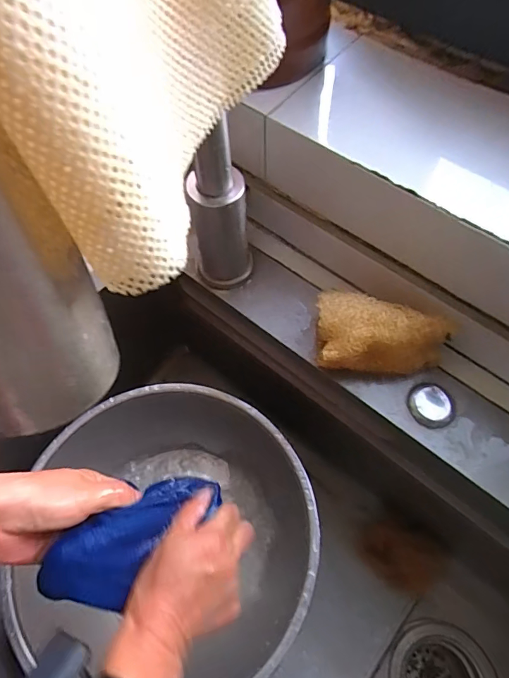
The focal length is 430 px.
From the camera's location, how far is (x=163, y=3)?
0.394ft

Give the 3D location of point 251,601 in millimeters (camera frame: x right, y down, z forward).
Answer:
(-3, 285, 462)

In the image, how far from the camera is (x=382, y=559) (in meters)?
0.47

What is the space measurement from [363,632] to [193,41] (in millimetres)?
544

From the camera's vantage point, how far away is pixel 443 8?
0.36 m

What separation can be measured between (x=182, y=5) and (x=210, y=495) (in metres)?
0.34

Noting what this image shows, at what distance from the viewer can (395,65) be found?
38.3 centimetres

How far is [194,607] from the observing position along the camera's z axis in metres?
0.32

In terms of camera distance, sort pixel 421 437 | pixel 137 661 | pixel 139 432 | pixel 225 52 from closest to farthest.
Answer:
pixel 225 52 → pixel 137 661 → pixel 421 437 → pixel 139 432

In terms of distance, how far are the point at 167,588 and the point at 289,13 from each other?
43.5 cm

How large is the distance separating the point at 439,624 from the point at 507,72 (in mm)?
558

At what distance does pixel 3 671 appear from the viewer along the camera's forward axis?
1.248 feet

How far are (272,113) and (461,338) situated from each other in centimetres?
25.4

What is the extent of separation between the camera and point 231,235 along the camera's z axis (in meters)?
0.36

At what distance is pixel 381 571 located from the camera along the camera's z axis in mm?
476

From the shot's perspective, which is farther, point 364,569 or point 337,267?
point 364,569

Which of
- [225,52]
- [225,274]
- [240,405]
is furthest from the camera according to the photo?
[240,405]

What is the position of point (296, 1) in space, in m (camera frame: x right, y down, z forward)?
(0.031, -0.248, 0.312)

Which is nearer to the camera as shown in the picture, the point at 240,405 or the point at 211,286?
the point at 211,286

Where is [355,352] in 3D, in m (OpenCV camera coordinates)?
(0.080, 0.010, 0.336)

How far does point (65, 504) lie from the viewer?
0.31 metres

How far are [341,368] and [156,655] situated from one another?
0.806ft

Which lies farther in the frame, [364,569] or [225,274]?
[364,569]
